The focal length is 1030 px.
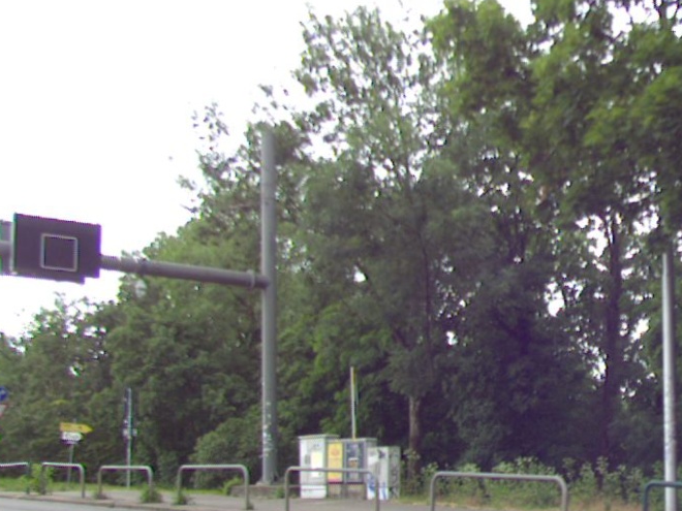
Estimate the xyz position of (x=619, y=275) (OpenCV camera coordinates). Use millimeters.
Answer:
(10331, 583, 37730)

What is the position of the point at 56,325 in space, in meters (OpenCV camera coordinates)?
(-13.49, 3.53, 55.19)

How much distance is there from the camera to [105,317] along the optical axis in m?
55.0

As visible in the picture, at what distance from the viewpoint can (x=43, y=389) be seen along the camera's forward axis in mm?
50954

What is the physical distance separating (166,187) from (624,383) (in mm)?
20126

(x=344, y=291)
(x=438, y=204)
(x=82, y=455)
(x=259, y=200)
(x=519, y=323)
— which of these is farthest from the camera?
(x=82, y=455)

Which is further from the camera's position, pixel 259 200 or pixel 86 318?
pixel 86 318

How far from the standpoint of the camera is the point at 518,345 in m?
36.2

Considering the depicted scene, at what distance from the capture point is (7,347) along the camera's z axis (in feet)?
184

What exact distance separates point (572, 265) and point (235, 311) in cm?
2307

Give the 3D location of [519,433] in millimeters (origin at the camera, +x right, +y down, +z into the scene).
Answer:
(6130, 5958, 35470)

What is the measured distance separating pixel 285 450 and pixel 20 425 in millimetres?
22740

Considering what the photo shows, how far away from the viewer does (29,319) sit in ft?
177

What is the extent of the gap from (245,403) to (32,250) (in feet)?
70.7

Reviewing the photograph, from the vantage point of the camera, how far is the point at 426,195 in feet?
79.7

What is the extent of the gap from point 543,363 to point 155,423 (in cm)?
1949

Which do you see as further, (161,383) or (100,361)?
(100,361)

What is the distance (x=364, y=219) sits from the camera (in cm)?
2444

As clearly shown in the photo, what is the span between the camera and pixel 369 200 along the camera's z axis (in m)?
26.6

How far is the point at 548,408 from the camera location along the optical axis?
39393 millimetres

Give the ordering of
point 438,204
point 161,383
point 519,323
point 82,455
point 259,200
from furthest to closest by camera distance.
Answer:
1. point 82,455
2. point 161,383
3. point 519,323
4. point 259,200
5. point 438,204

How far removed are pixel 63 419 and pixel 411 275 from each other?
1251 inches
